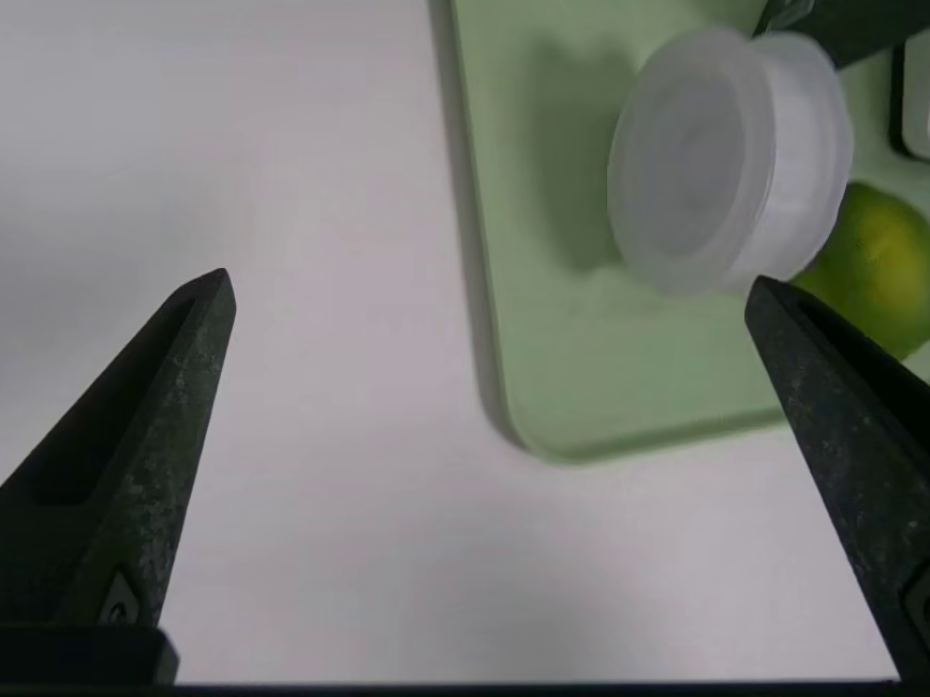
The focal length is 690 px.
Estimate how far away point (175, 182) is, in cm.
28.0
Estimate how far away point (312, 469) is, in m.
0.29
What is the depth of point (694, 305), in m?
0.34
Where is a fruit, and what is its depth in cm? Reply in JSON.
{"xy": [876, 275], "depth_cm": 29.7}
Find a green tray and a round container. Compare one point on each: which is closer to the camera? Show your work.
Green tray: pixel (629, 362), depth: about 32.4 cm
Round container: pixel (733, 143), depth: about 24.8 cm
Compare the depths: 24.8 < 32.4
Closer: round container
